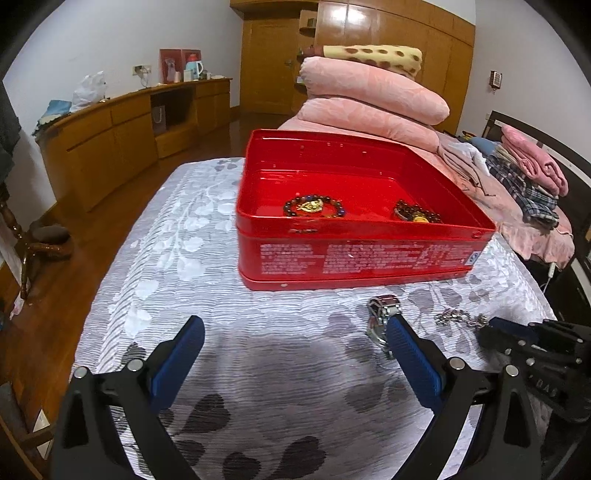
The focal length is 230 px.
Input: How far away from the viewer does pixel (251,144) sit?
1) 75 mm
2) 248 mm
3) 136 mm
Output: 2
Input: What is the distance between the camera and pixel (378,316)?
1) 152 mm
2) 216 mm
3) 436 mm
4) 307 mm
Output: 1
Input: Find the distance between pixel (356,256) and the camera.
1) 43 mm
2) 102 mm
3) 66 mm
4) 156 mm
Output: 4
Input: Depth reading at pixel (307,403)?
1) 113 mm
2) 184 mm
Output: 1
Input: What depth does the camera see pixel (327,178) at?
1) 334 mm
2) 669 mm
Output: 1
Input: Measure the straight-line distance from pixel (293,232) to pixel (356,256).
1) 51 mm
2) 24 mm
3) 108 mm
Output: 1
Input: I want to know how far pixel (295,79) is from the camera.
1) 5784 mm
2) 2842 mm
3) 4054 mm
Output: 2
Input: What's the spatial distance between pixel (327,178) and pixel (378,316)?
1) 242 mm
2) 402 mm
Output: 1
